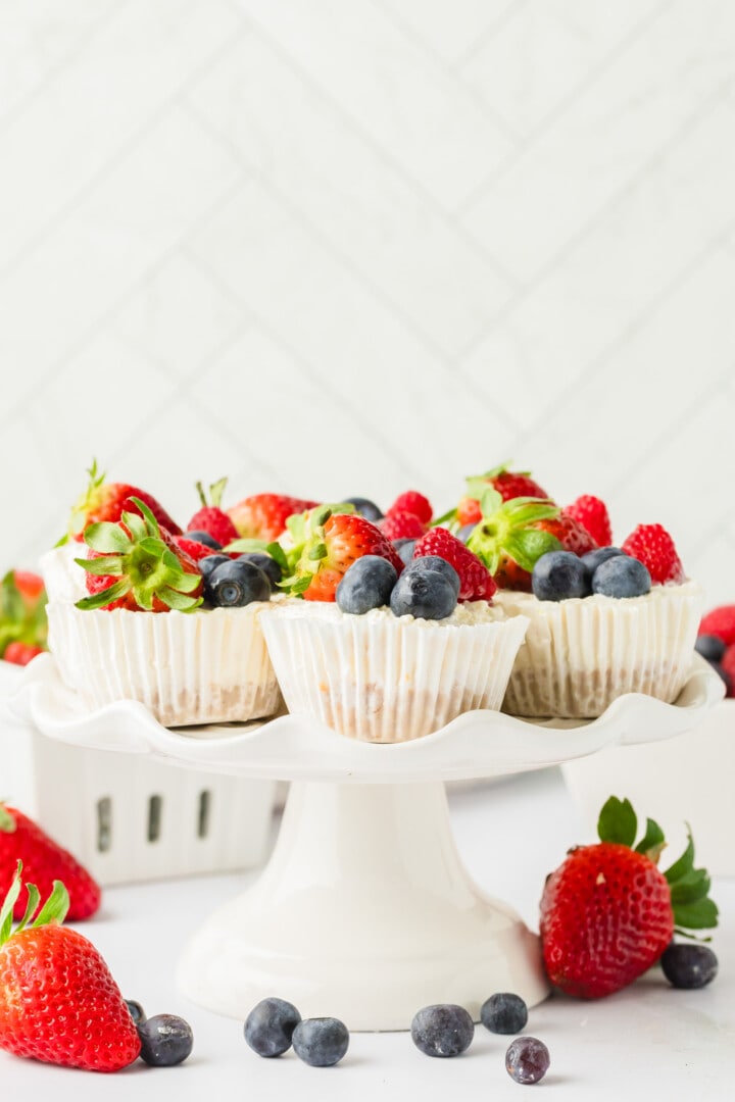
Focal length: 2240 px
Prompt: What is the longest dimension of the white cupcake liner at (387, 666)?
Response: About 6.1 cm.

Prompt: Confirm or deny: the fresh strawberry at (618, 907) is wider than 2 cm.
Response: Yes.

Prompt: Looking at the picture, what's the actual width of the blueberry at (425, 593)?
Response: About 1.7 cm.

